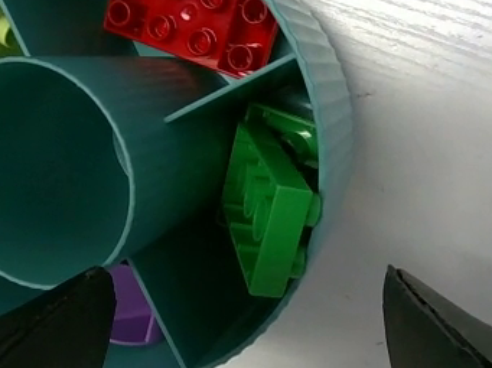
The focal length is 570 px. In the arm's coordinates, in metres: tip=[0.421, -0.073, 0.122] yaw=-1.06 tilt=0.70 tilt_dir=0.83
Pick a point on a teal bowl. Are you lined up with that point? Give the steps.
Teal bowl: pixel (137, 108)
Spot straight below the gripper: (248, 279)
Error right in the picture ~ -0.031 m
Error up in the picture ~ 0.044 m
Picture right, in the arm's axes = (cos(yaw), sin(yaw)) = (cos(-1.06), sin(-1.06)) = (0.489, -0.872)
Picture up, in the arm's axes = (-sin(yaw), cos(yaw)) = (0.872, 0.489)
Move = error right * picture right + error up * picture up = -0.031 * (0.489, -0.872) + 0.044 * (0.872, 0.489) = (0.023, 0.049) m
New position = tip + move = (0.421, -0.073) + (0.023, 0.049) = (0.444, -0.024) m
Distance to move = sqrt(0.023**2 + 0.049**2) = 0.054 m
Lined up (within 0.02 m)? 0.054 >= 0.02, so no
